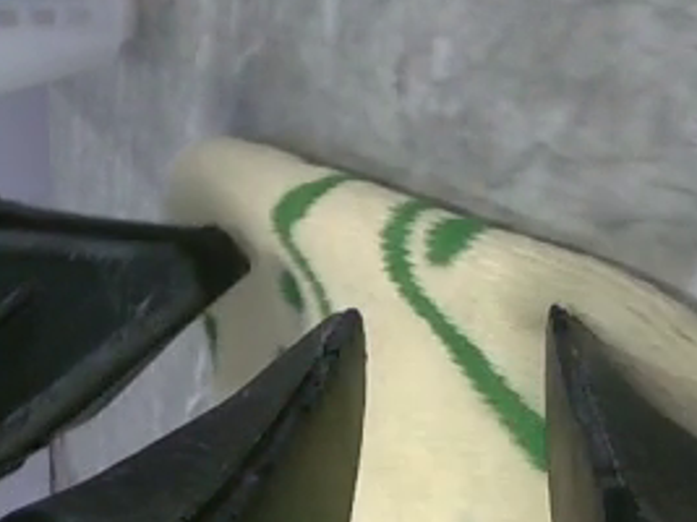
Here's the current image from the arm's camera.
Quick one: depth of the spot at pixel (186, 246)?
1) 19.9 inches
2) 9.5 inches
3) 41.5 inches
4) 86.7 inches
2
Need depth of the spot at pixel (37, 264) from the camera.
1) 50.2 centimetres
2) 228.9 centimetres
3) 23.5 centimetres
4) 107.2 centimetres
3
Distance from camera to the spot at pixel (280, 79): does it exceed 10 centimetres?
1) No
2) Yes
2
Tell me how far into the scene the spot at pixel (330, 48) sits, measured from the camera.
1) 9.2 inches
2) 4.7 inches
1
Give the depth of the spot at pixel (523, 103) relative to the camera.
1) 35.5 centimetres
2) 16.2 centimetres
2
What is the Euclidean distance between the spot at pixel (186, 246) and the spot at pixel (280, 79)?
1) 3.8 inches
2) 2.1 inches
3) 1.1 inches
2
